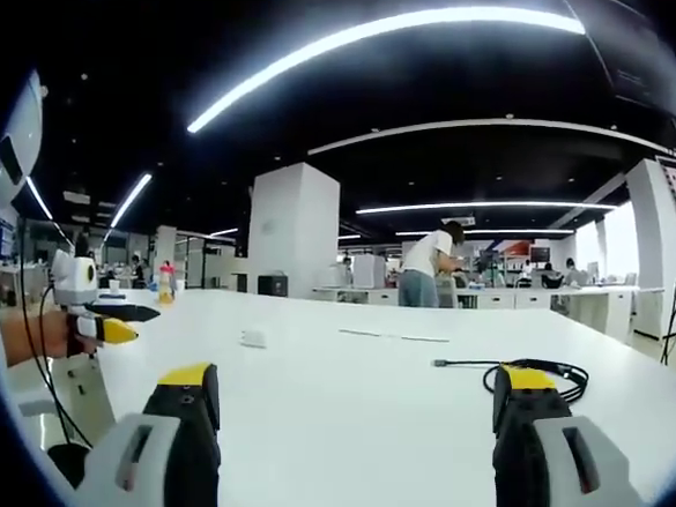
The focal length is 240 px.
Find the distance between the surface at (534,395) and the camera.
A) 3 centimeters
B) 5 centimeters
B

Which is farther away in this picture, the surface at (252,106) or the surface at (235,133)?
A) the surface at (252,106)
B) the surface at (235,133)
B

From the surface at (381,407), how far is the surface at (268,68)?
A) 719 centimeters
B) 243 centimeters
C) 419 centimeters
B

Okay, the surface at (268,68) versus the surface at (502,165): which one's closer to the camera?
A) the surface at (268,68)
B) the surface at (502,165)
A

So how far away from us is the surface at (381,407) in this picture?
A) 33 centimeters
B) 12 centimeters
C) 24 centimeters
D) 17 centimeters
C

How far apart, point to point, are the surface at (534,395) and the surface at (502,165)?
A) 866 centimeters
B) 426 centimeters
B

Find the distance between the surface at (223,83) and the camera.
A) 90 centimeters
B) 43 centimeters
C) 189 centimeters
D) 395 centimeters
C

Estimate the true distance between the surface at (223,83) and the surface at (235,133).
A) 99 centimeters
B) 213 centimeters
A

